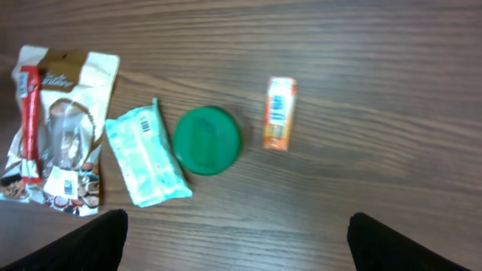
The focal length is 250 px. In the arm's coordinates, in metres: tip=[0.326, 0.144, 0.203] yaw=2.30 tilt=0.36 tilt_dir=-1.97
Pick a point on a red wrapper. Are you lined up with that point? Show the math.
Red wrapper: pixel (28, 81)
Spot straight below the gripper: (267, 144)
Error right in the image: about -0.313 m
Error up in the image: about 0.079 m
Image right, in the arm's axes = (cos(yaw), sin(yaw)) = (cos(2.30), sin(2.30)) = (-0.666, 0.746)
Image up, in the arm's axes = (-sin(yaw), cos(yaw)) = (-0.746, -0.666)
Move = error right * image right + error up * image up = -0.313 * (-0.666, 0.746) + 0.079 * (-0.746, -0.666) = (0.150, -0.286) m
New position = tip + move = (0.326, 0.144) + (0.150, -0.286) = (0.476, -0.142) m
Length of the move = sqrt(0.150^2 + (-0.286)^2) = 0.323 m
Lined up (within 0.02 m)? 0.323 >= 0.02, so no
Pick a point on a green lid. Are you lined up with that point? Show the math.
Green lid: pixel (208, 139)
Spot straight below the gripper: (267, 144)
Error right in the image: about -0.049 m
Error up in the image: about 0.016 m
Image right, in the arm's axes = (cos(yaw), sin(yaw)) = (cos(2.30), sin(2.30)) = (-0.666, 0.746)
Image up, in the arm's axes = (-sin(yaw), cos(yaw)) = (-0.746, -0.666)
Move = error right * image right + error up * image up = -0.049 * (-0.666, 0.746) + 0.016 * (-0.746, -0.666) = (0.021, -0.047) m
New position = tip + move = (0.326, 0.144) + (0.021, -0.047) = (0.347, 0.097) m
Length of the move = sqrt(0.021^2 + (-0.047)^2) = 0.051 m
Lined up (within 0.02 m)? 0.051 >= 0.02, so no
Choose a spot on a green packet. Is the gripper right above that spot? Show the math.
Green packet: pixel (156, 184)
Spot straight below the gripper: (267, 144)
Error right in the image: about -0.137 m
Error up in the image: about -0.052 m
Image right, in the arm's axes = (cos(yaw), sin(yaw)) = (cos(2.30), sin(2.30)) = (-0.666, 0.746)
Image up, in the arm's axes = (-sin(yaw), cos(yaw)) = (-0.746, -0.666)
Move = error right * image right + error up * image up = -0.137 * (-0.666, 0.746) + (-0.052) * (-0.746, -0.666) = (0.130, -0.068) m
New position = tip + move = (0.326, 0.144) + (0.130, -0.068) = (0.456, 0.076) m
Length of the move = sqrt(0.130^2 + (-0.068)^2) = 0.147 m
Lined up (within 0.02 m)? 0.147 >= 0.02, so no
